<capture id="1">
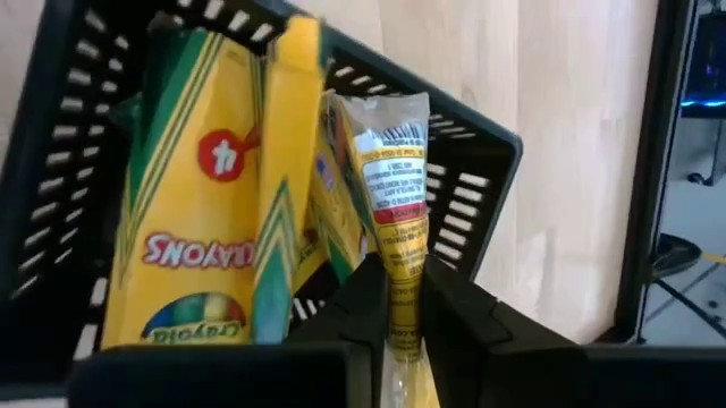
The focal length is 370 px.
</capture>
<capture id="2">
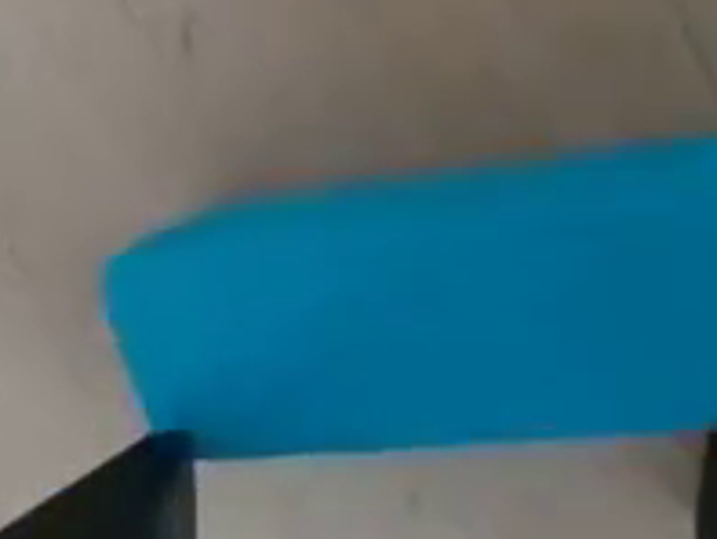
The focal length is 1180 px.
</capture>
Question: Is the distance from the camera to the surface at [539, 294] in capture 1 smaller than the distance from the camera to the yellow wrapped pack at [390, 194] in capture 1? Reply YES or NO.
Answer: NO

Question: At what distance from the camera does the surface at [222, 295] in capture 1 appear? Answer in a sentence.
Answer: I'd estimate 0.107m.

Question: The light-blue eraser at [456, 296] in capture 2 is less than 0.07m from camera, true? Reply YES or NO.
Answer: NO

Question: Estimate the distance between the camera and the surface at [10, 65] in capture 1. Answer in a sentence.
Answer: It's about 0.115m away.

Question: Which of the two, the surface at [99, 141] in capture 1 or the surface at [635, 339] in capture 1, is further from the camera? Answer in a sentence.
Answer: The surface at [635, 339] in capture 1 is farther.

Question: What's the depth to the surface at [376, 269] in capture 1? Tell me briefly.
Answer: About 0.092m.

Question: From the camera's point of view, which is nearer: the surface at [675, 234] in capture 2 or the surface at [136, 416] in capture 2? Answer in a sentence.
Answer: The surface at [675, 234] in capture 2 is nearer the lens.

